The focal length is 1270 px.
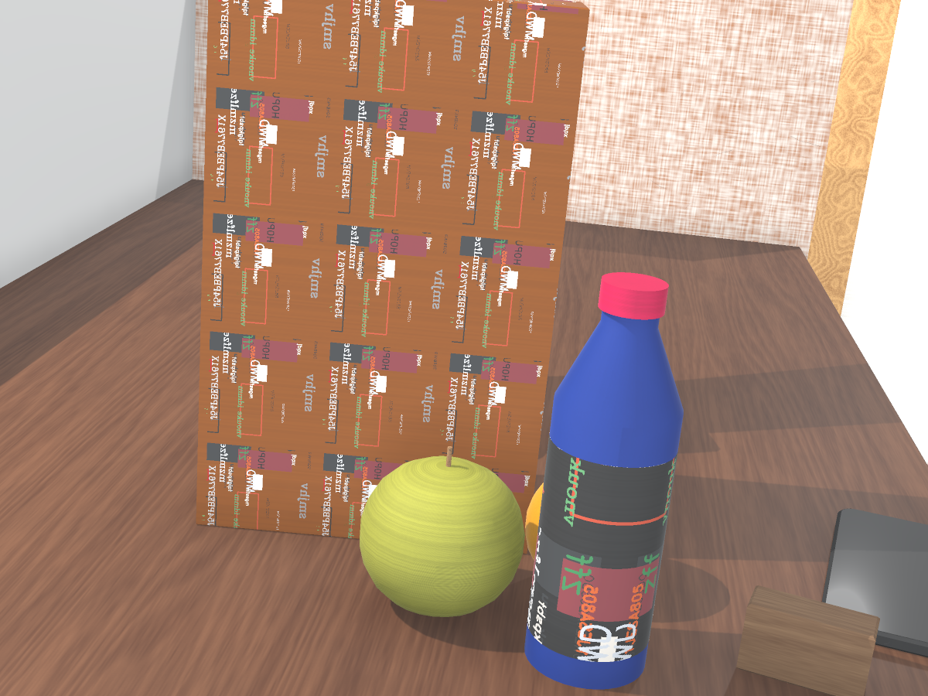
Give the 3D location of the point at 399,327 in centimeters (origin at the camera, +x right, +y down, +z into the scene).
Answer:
(-3.5, -1.1, 68.0)

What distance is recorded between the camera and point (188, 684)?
1.882 ft

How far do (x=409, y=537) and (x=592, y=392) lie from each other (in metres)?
0.120

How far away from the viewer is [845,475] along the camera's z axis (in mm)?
872

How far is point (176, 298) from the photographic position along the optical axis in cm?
112.3

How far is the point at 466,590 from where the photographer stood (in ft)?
2.021

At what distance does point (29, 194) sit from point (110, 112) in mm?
199

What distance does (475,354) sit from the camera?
0.683m

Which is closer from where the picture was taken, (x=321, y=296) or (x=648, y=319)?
(x=648, y=319)

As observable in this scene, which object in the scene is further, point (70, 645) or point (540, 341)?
point (540, 341)

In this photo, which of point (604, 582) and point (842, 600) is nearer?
point (604, 582)

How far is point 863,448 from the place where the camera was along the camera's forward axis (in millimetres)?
923

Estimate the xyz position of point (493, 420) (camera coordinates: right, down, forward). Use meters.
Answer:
(0.016, 0.040, 0.695)

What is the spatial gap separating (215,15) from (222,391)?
20.0 centimetres

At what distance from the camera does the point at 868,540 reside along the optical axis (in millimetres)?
759

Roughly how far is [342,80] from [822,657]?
367 millimetres

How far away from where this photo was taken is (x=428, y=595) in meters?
0.615

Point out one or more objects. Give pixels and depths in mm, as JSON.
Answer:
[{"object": "block", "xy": [807, 643], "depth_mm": 607}]
